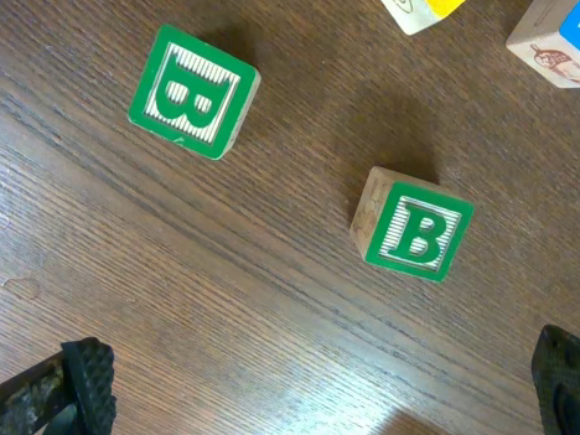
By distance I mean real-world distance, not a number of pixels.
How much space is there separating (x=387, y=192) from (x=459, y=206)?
0.025 m

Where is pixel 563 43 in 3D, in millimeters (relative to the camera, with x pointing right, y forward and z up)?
(85, 119, 54)

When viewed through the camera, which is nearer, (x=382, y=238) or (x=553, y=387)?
(x=553, y=387)

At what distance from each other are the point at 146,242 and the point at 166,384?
6.8 cm

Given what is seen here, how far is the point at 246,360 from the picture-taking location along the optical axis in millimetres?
180

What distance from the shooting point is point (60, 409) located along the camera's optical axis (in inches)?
2.95

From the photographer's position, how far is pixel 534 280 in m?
0.172

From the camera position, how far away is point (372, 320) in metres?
0.176

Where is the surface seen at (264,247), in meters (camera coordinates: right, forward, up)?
(-0.010, 0.166, -0.012)

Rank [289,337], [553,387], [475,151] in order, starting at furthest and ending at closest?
[289,337] > [475,151] > [553,387]

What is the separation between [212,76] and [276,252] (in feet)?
0.247

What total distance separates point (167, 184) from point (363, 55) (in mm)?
88

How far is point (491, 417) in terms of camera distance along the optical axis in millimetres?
192

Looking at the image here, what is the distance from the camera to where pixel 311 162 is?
15.6 centimetres

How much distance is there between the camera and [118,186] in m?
0.158

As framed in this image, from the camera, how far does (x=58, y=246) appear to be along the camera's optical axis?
164 millimetres

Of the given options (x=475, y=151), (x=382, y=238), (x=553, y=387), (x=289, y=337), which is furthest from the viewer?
(x=289, y=337)

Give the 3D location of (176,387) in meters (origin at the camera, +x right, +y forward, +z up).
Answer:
(-0.051, 0.183, -0.076)

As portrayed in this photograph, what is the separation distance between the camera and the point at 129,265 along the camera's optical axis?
167mm

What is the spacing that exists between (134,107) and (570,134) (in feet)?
0.532

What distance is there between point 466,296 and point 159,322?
13.4 centimetres

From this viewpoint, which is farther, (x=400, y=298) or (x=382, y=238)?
(x=400, y=298)

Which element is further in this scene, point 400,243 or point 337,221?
point 337,221
